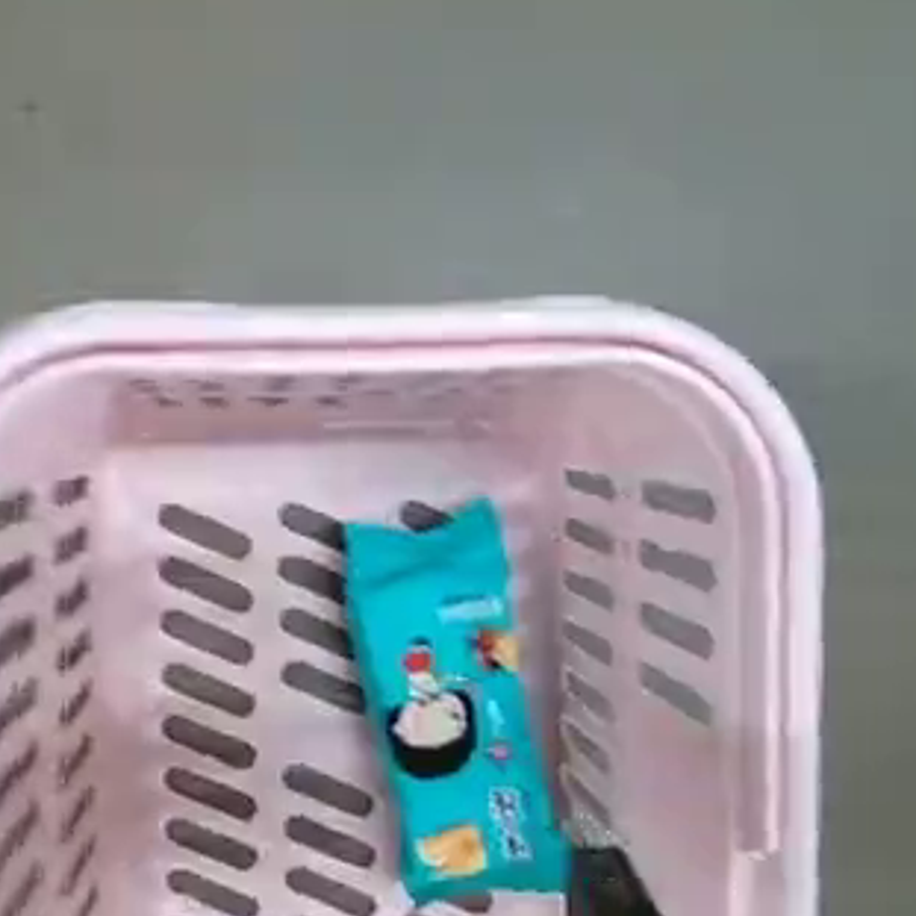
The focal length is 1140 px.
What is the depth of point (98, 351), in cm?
23.9
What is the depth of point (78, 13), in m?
0.39
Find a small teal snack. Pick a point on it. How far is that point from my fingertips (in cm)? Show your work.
Where the fingertips would meet: at (241, 858), depth ≈ 15.6 cm
Small teal snack: at (428, 593), depth ≈ 36.6 cm
Forward = object depth - fingertip depth = 36.6 - 15.6 = 21.0 cm
Right of the fingertips ≈ 4.8 cm
Down from the fingertips ≈ -1.1 cm
Distance = sqrt(forward^2 + right^2 + down^2) = sqrt(21.0^2 + 4.8^2 + (-1.1)^2) = 21.6 cm
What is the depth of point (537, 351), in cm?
24.0
